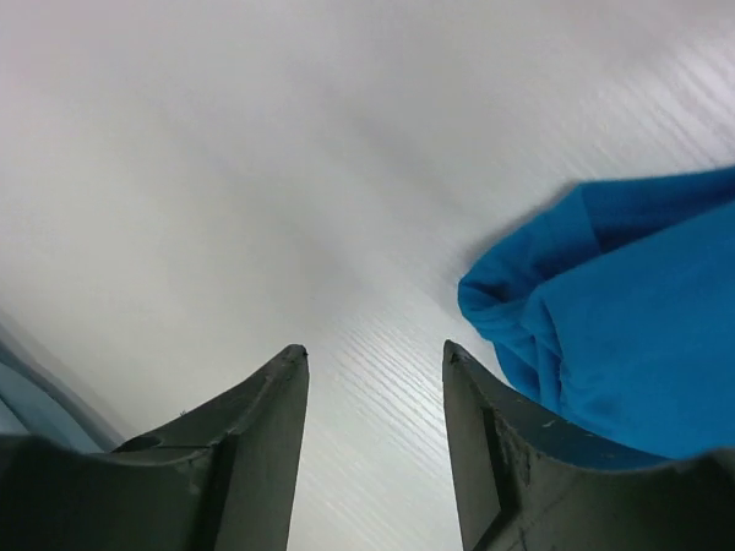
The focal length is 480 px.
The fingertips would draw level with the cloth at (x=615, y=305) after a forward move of 1.4 in.
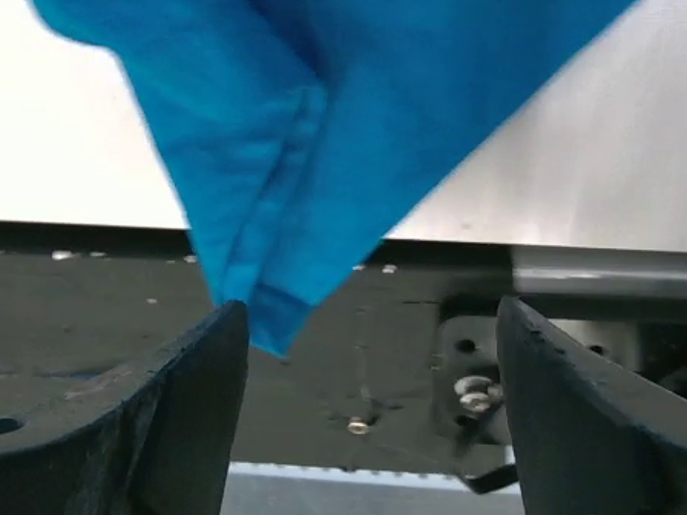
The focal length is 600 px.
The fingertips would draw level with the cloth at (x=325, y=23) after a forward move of 1.9 in.
